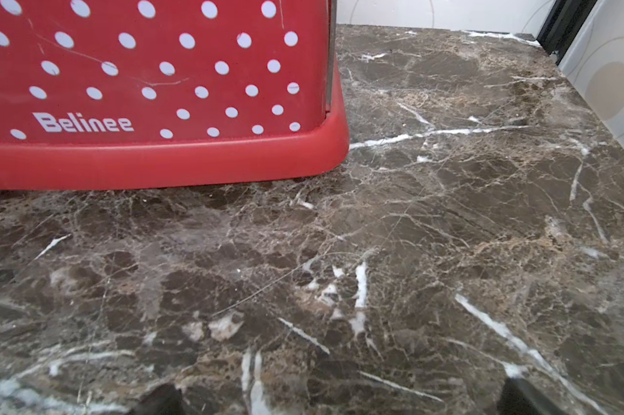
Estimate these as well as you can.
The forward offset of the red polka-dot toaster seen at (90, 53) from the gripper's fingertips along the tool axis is 9.0 cm.
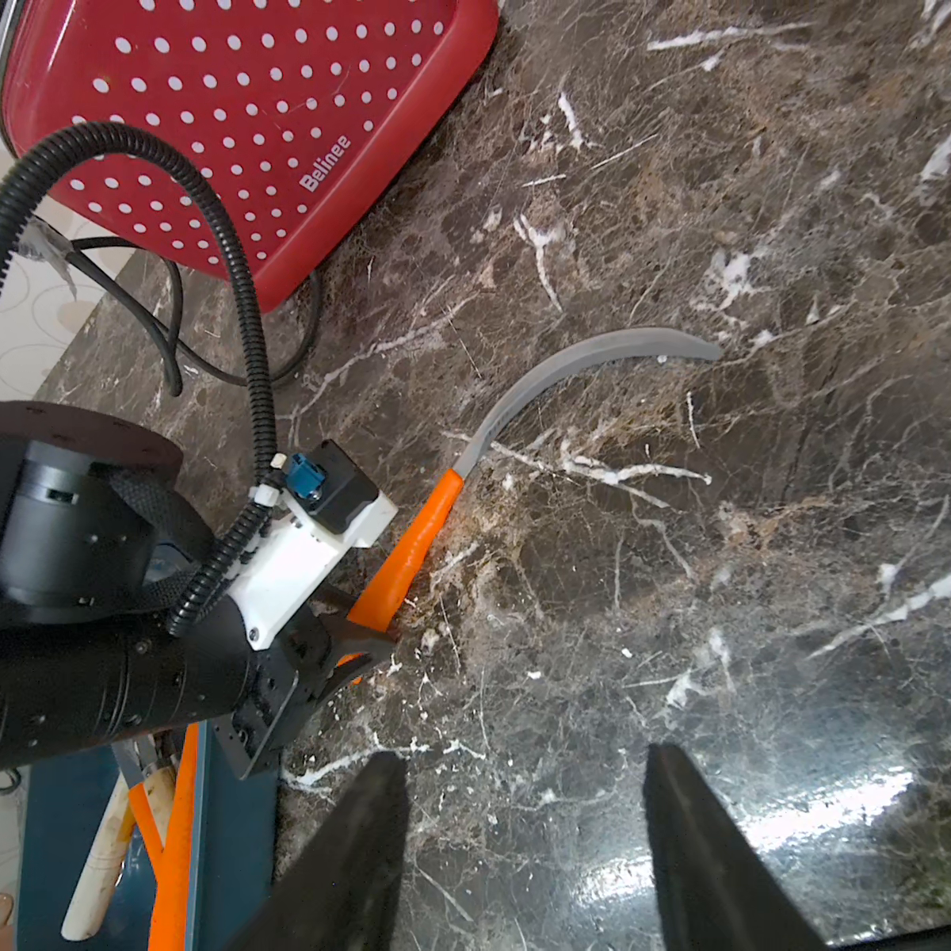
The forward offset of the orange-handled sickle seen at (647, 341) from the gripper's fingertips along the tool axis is 22.2 cm.
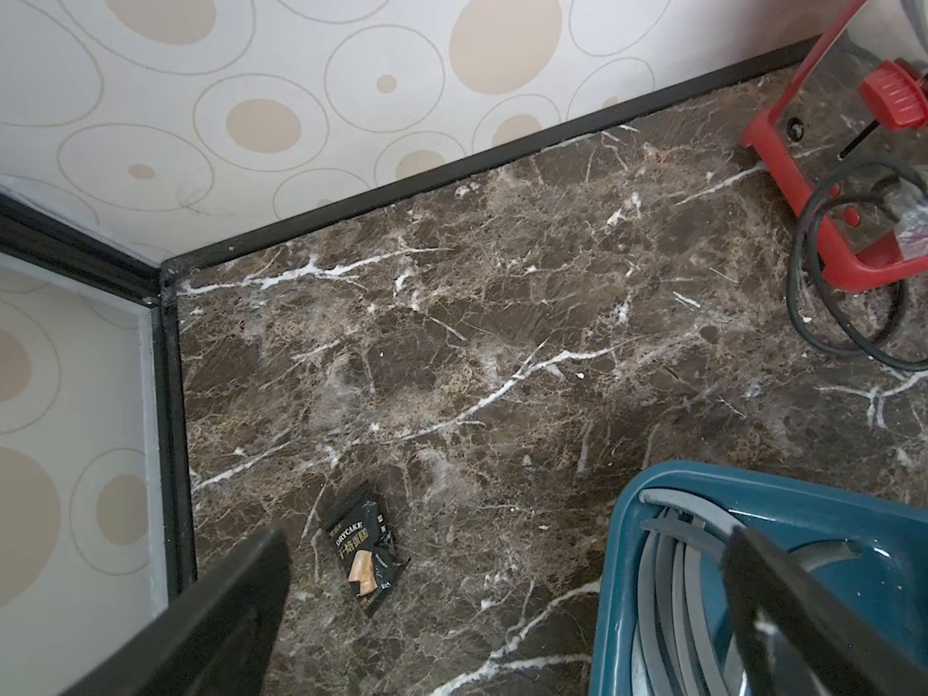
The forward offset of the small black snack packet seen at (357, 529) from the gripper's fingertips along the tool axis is 17.3 cm.
